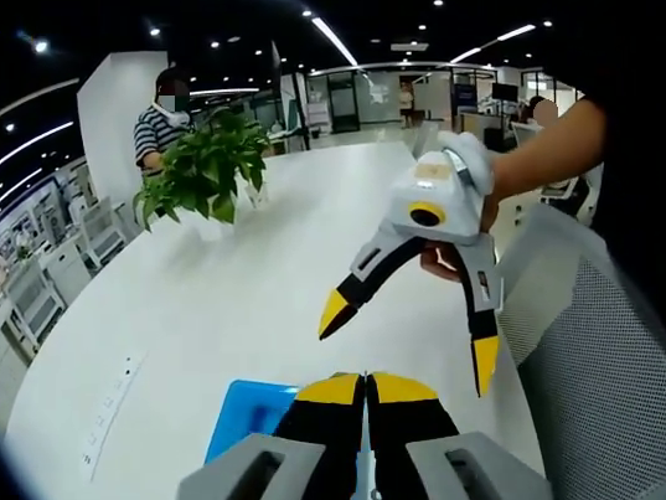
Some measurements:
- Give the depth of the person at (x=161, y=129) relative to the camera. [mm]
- Close to 1144 mm.
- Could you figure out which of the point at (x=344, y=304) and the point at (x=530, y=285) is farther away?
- the point at (x=530, y=285)
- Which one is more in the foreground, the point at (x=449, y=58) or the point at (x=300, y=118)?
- The closer one is the point at (x=300, y=118).
